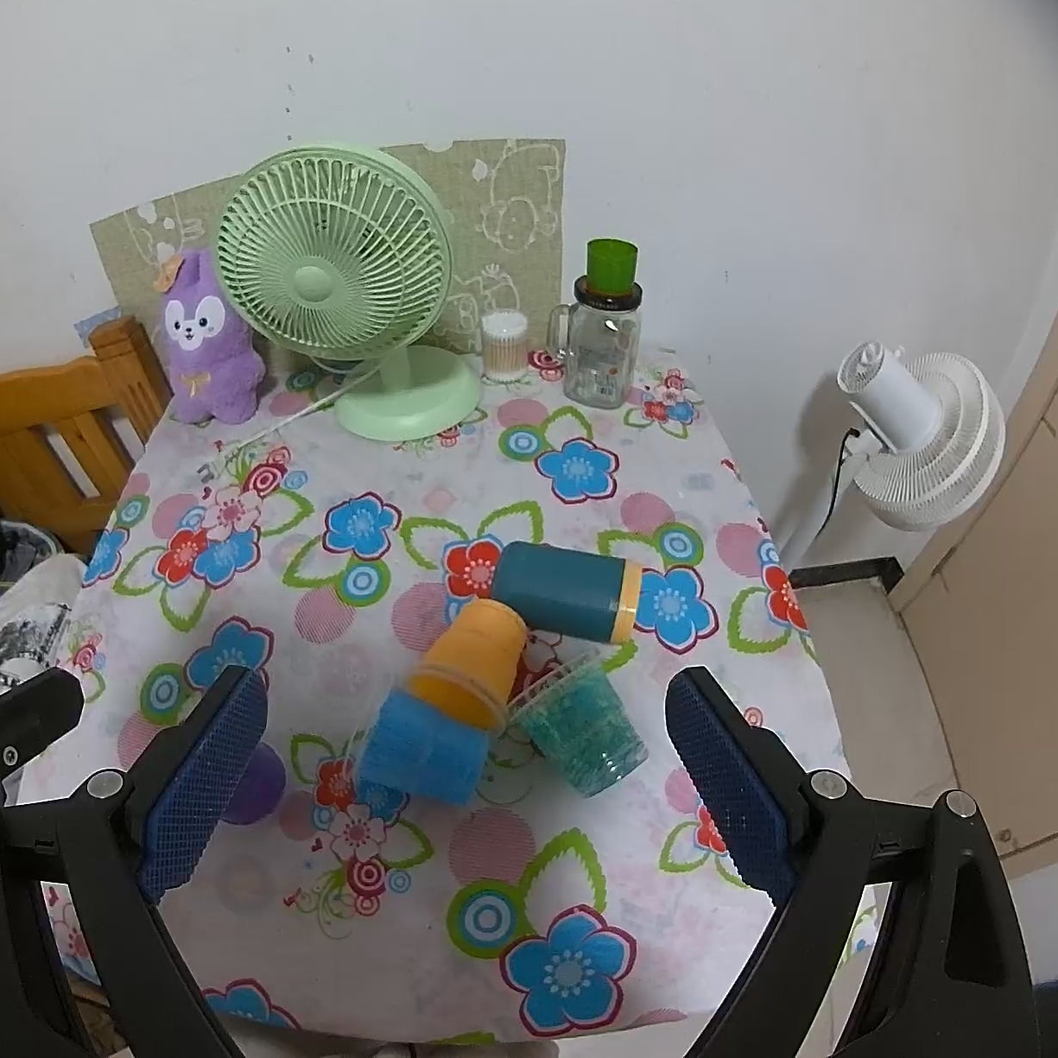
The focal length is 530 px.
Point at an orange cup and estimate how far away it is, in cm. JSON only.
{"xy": [466, 674], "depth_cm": 31.9}
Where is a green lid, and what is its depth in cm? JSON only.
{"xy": [610, 256], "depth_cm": 46.0}
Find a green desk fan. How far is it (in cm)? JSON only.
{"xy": [332, 244], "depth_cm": 35.9}
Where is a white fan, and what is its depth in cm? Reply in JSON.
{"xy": [912, 424], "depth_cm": 52.2}
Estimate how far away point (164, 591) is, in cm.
46.0
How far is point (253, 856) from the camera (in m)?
0.304
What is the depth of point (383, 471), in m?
0.543
